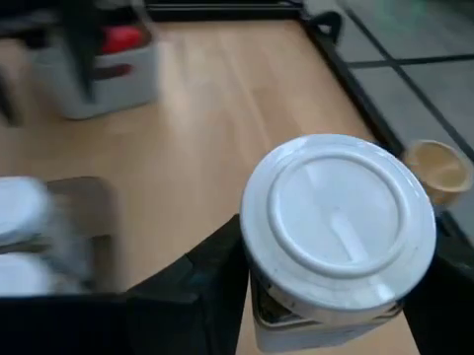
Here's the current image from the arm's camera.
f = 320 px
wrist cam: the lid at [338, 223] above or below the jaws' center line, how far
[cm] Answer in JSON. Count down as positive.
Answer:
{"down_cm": -2.2}
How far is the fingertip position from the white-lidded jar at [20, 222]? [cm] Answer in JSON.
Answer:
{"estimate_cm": 18.7}
